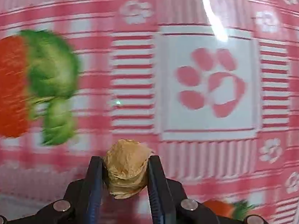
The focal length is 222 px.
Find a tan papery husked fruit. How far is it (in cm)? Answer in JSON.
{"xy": [125, 173], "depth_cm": 10.1}
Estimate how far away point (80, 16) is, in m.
0.141
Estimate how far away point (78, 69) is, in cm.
14.2
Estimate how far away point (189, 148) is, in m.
0.136
